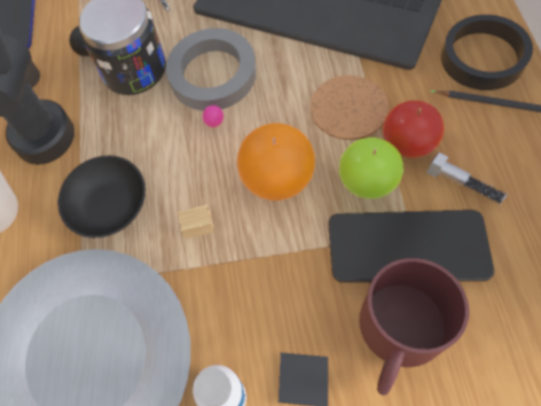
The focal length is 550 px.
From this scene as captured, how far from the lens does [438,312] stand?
0.570m

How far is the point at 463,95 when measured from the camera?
0.666 metres

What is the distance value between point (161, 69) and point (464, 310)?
44.2cm

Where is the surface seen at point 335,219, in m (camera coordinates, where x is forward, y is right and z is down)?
(0.606, 0.068, 0.017)

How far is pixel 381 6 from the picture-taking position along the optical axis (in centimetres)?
71.9

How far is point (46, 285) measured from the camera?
58.4cm

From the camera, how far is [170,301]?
1.871 feet

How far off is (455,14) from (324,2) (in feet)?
0.534

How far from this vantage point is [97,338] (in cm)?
56.6

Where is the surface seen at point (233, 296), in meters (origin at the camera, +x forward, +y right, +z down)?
(0.587, -0.040, 0.099)

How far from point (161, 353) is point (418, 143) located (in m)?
0.342

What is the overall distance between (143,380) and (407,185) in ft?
1.145

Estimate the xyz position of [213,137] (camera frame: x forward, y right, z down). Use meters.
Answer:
(0.665, -0.069, -0.080)

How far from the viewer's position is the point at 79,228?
60.3 centimetres

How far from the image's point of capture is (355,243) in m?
0.595

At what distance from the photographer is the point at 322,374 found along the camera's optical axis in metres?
0.546
